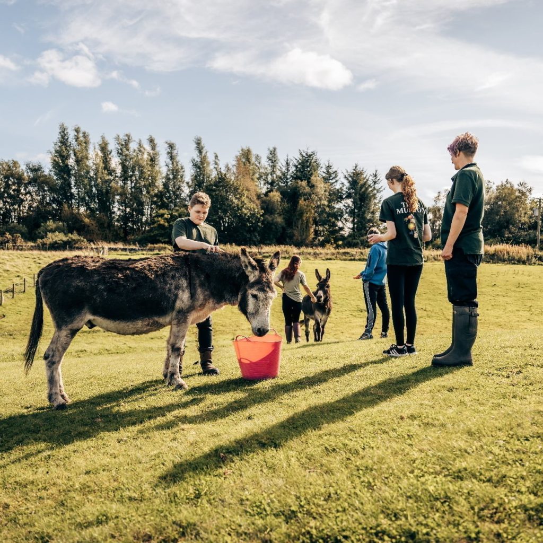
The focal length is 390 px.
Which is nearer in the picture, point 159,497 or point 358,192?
point 159,497

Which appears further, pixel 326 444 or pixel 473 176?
pixel 473 176

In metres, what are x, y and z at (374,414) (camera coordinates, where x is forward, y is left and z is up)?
(4.19, -1.10, -1.53)

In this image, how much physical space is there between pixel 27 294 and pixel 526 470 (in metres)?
23.1

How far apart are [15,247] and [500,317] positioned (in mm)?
40577

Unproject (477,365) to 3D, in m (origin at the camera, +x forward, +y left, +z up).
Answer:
(5.59, -2.93, -1.33)

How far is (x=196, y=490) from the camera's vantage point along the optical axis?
126 inches

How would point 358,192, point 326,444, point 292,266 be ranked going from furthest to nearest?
point 358,192, point 292,266, point 326,444

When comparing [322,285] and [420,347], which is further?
[322,285]

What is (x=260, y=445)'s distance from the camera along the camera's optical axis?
3803mm

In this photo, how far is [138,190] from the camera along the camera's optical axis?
65.6 meters

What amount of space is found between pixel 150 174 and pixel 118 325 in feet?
211

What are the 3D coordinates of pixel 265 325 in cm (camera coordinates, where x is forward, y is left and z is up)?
(615, 9, -85)

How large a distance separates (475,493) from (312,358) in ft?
16.5

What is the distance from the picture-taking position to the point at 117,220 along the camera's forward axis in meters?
65.4

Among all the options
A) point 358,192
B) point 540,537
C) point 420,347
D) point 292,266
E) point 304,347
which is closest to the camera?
point 540,537

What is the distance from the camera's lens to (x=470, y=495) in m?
2.72

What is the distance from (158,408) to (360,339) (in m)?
7.40

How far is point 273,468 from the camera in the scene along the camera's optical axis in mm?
3354

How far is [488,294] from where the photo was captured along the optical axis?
23.1m

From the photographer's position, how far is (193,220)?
7.21 m

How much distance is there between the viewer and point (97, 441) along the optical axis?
4438 millimetres

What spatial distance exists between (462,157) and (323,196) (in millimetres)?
65041
